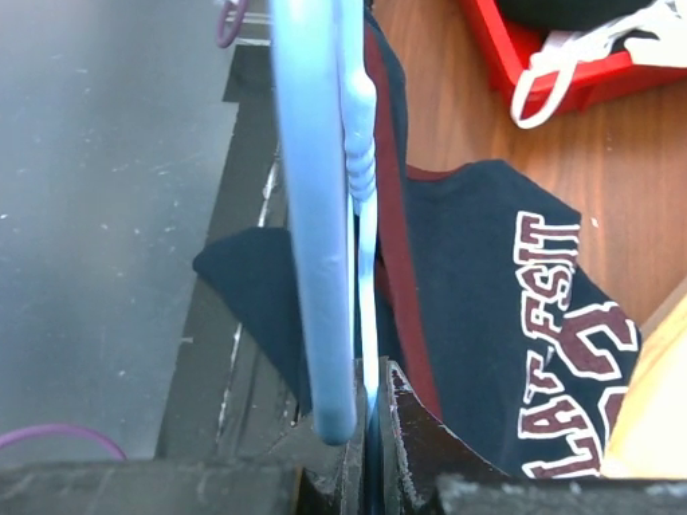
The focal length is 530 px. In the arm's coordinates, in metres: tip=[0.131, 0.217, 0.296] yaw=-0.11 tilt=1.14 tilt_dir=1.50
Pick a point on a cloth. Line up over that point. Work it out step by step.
Cloth: pixel (518, 350)
Going straight down, the gripper lands at: (407, 424)
Error right in the image ≈ 0.073 m
Error up in the image ≈ 0.039 m
Image right, in the arm's axes = (cos(yaw), sin(yaw)) = (cos(-0.11), sin(-0.11)) = (0.994, -0.110)
Image up, in the arm's axes = (-sin(yaw), cos(yaw)) = (0.110, 0.994)
Move = error right · image right + error up · image up = 0.073 · (0.994, -0.110) + 0.039 · (0.110, 0.994) = (0.077, 0.031) m
Goal = tip + move = (0.131, 0.217) + (0.077, 0.031) = (0.208, 0.248) m
Length of the move = √(0.077² + 0.031²) = 0.083 m
Lined up before moving (within 0.02 m)? 0.083 ≥ 0.02, so no
